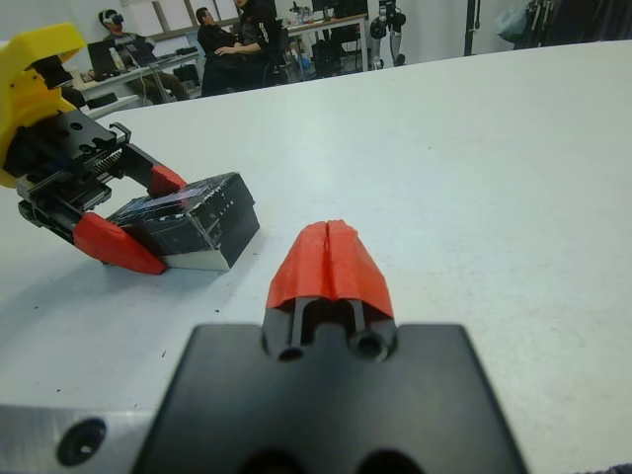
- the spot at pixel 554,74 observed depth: 40 cm
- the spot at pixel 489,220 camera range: 18 cm
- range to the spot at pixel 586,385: 10 cm
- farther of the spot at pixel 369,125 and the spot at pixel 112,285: the spot at pixel 369,125
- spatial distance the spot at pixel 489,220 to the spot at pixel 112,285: 24 cm
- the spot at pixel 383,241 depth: 18 cm
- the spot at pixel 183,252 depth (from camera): 18 cm
